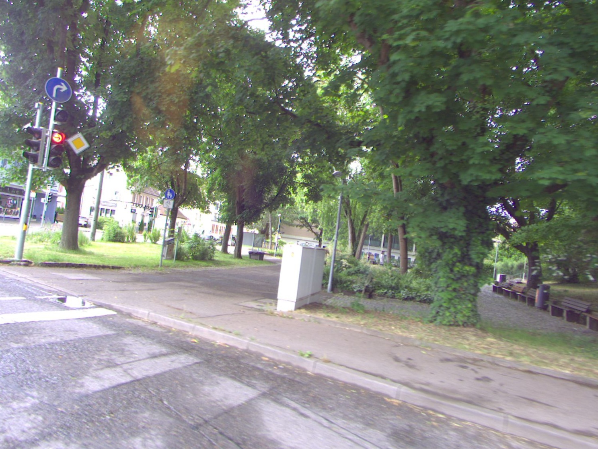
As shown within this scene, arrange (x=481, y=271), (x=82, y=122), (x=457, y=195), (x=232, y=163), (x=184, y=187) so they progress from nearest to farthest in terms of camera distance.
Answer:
(x=457, y=195), (x=481, y=271), (x=82, y=122), (x=232, y=163), (x=184, y=187)

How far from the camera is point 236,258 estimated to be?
26.5m

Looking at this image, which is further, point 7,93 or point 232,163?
point 232,163

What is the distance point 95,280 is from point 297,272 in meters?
5.03

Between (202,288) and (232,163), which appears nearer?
(202,288)

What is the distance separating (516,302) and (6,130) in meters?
22.9

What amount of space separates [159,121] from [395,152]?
7.25m

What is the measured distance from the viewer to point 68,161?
15.1 metres

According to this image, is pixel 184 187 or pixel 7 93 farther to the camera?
pixel 184 187

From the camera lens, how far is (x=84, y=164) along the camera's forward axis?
15.8 metres

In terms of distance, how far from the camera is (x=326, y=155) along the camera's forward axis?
1115 centimetres

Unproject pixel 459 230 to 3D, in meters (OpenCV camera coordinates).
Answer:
(2.83, 0.11, 7.08)

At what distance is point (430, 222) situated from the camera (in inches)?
302

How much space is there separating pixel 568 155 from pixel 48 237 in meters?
21.0

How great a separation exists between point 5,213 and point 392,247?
53626mm

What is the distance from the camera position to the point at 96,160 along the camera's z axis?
14.1m

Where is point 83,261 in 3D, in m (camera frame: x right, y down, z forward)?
(-6.78, 1.10, 12.27)

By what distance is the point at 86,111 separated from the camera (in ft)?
44.9

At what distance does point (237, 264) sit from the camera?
73.9 feet

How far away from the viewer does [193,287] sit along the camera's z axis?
10.7 meters

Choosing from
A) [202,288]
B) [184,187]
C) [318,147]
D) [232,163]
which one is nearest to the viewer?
[318,147]

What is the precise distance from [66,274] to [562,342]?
37.2ft

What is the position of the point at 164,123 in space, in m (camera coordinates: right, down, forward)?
(-4.02, -2.88, 11.83)
